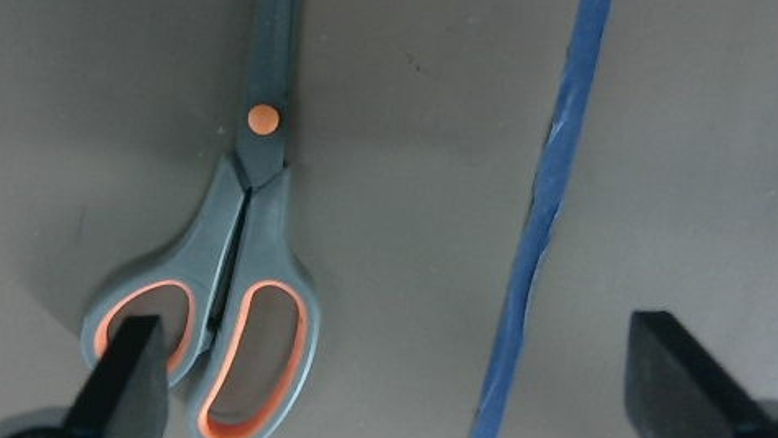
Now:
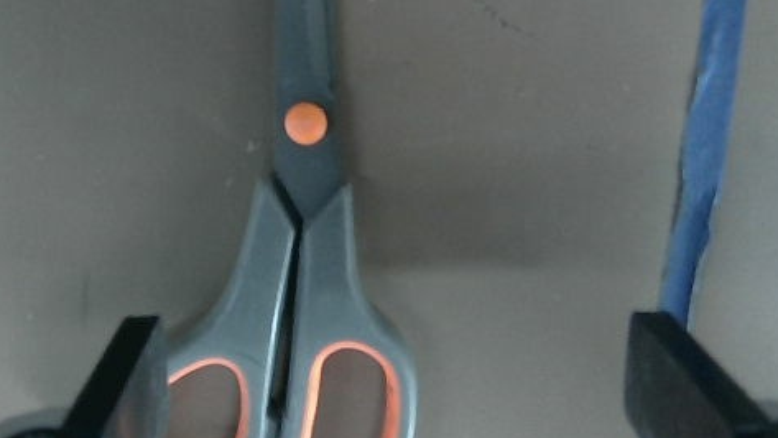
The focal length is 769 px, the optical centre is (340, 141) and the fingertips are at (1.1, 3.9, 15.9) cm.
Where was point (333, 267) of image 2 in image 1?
[269, 226]
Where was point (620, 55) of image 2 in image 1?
[499, 101]
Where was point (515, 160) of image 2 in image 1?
[415, 166]
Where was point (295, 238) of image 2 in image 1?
[244, 201]
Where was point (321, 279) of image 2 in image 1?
[260, 233]
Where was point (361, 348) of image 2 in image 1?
[282, 287]
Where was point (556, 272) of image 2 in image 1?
[435, 251]
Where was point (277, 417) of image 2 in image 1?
[213, 330]
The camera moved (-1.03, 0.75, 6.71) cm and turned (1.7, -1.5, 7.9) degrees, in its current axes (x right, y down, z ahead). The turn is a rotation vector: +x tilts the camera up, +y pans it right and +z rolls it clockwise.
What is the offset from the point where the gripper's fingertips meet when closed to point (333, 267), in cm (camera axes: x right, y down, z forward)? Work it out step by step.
Match in image 1: (269, 226)
Lens distortion: small
Without the rotation = (269, 226) rotated by (-1.7, 1.5, -7.9) degrees = (303, 257)
Shift in x = 303 − 333 = -30 px
Pixels from centre = 303 − 340 = -37 px
Depth = (focal length × move right − pixels from centre × move ahead) ÷ shift = (769 × (-1.03) − (-37) × 6.71) ÷ (-30) = (-792.07 − (-248.27)) ÷ (-30) = -543.8 ÷ (-30) = 18.1 cm
Right of the camera = (x − centre x) × depth ÷ focal length = (333 − 340) × 18.1 ÷ 769 = -0.2 cm
Down from the camera = (y − centre y) × depth ÷ focal length = (267 − 141) × 18.1 ÷ 769 = 3.0 cm
From the fingertips = (right, down, depth) − fingertips = (-0.2, 3.0, 18.1) − (1.1, 3.9, 15.9) = (-1.3, -0.9, 2.2) cm
Between the fingers? no
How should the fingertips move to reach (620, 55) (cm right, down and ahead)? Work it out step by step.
Match in image 1: (499, 101)
Lens distortion: small
Without the rotation = (499, 101) rotated by (-1.7, 1.5, -7.9) degrees = (514, 101)
Shift in x = 514 − 620 = -106 px
Pixels from centre = 514 − 340 = 174 px
Depth = (focal length × move right − pixels from centre × move ahead) ÷ shift = (769 × (-1.03) − 174 × 6.71) ÷ (-106) = (-792.07 − 1167.54) ÷ (-106) = -1959.61 ÷ (-106) = 18.5 cm
Right of the camera = (x − centre x) × depth ÷ focal length = (620 − 340) × 18.5 ÷ 769 = 6.7 cm
Down from the camera = (y − centre y) × depth ÷ focal length = (55 − 141) × 18.5 ÷ 769 = -2.1 cm
From the fingertips = (right, down, depth) − fingertips = (6.7, -2.1, 18.5) − (1.1, 3.9, 15.9) = (5.6, -6.0, 2.6) cm
Between the fingers? no
